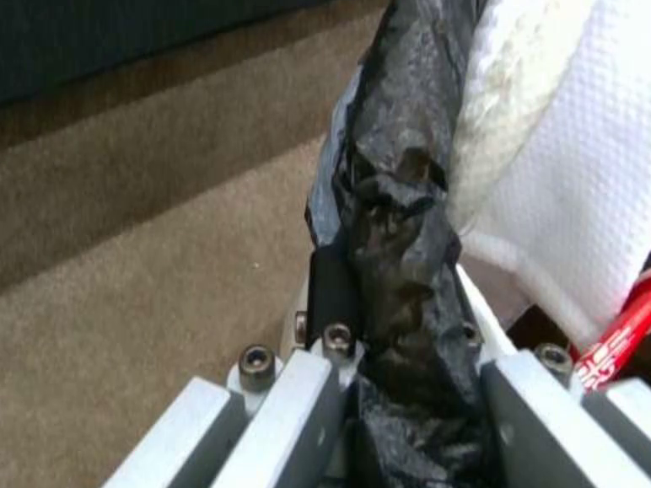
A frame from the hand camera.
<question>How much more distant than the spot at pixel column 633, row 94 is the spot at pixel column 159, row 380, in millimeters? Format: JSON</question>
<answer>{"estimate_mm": 268}</answer>
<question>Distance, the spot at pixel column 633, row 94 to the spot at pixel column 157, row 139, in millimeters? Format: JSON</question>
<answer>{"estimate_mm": 473}</answer>
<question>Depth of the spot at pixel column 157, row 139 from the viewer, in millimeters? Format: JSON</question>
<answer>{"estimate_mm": 493}</answer>
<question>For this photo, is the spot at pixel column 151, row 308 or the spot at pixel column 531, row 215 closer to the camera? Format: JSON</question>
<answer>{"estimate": "spot at pixel column 531, row 215"}</answer>
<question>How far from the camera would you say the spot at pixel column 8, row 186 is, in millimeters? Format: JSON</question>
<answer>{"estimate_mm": 438}</answer>
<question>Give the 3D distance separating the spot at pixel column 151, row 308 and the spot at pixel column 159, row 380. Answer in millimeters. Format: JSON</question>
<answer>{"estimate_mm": 57}</answer>
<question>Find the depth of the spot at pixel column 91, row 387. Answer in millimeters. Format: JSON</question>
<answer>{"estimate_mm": 389}</answer>
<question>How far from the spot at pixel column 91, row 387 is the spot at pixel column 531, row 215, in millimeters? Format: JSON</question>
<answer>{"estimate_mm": 391}</answer>
